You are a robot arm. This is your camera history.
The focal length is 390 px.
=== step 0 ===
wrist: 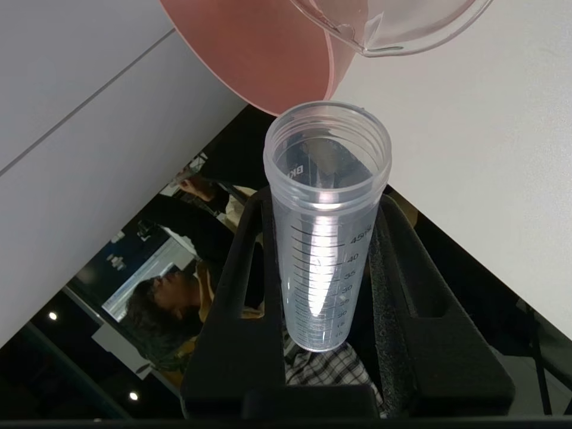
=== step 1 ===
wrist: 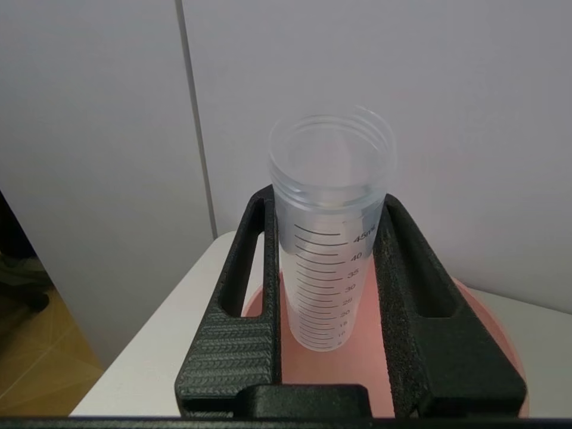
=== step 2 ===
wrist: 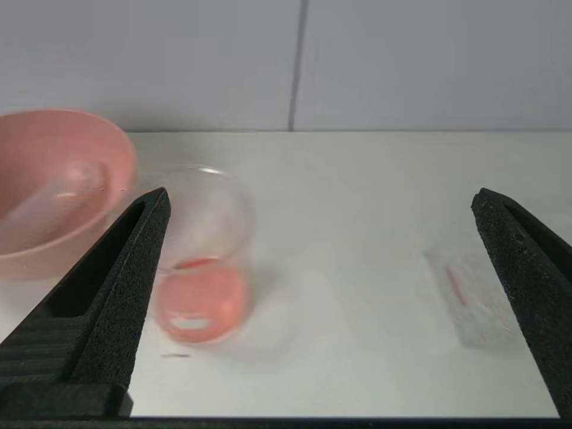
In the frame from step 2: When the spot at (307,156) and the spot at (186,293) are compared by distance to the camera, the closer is the spot at (186,293).
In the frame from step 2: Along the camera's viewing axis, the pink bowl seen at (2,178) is 0.320 m out.
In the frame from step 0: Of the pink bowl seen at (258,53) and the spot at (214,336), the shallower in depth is the spot at (214,336).
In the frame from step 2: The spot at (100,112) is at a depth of 0.403 m.
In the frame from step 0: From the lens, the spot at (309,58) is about 0.263 m away.
